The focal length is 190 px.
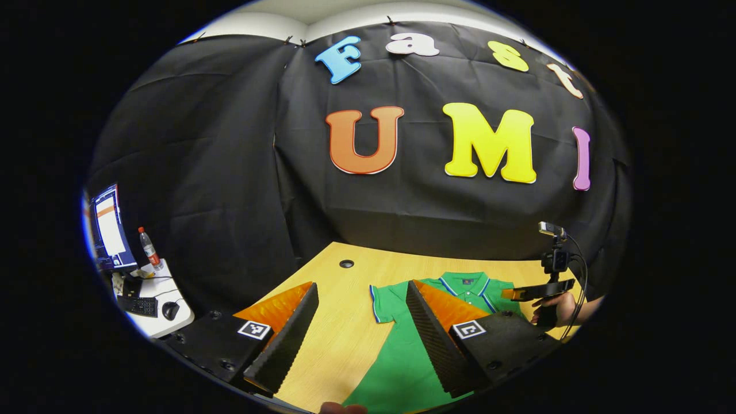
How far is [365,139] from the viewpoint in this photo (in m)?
0.63

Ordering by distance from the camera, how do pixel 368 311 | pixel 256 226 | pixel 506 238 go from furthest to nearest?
pixel 256 226
pixel 506 238
pixel 368 311

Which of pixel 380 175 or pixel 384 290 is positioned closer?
pixel 384 290

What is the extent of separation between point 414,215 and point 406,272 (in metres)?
0.23

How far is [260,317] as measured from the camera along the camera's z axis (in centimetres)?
7.9

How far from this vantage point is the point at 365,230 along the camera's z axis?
0.72 meters

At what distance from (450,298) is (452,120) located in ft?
2.03

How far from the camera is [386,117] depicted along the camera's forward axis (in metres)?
0.58

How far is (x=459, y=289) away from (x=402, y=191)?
41.1 centimetres

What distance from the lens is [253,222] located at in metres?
0.66

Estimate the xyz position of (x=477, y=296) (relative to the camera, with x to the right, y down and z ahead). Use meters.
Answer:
(0.309, 0.272, 0.390)

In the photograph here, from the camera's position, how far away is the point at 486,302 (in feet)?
1.19

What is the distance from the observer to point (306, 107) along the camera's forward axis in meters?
0.65

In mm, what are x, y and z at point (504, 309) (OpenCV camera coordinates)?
(361, 293, 308)

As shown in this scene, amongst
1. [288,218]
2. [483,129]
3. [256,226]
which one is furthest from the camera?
[288,218]

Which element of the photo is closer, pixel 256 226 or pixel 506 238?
pixel 506 238

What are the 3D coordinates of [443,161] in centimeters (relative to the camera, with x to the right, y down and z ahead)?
(25.8, -18.6, 55.7)

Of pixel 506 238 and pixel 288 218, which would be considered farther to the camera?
pixel 288 218

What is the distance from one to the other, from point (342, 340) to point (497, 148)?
76.0 cm

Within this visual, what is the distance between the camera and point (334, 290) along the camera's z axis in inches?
18.62

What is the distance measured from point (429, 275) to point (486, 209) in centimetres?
32.0

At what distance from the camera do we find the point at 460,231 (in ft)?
1.94

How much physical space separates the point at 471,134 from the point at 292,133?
27.82 inches
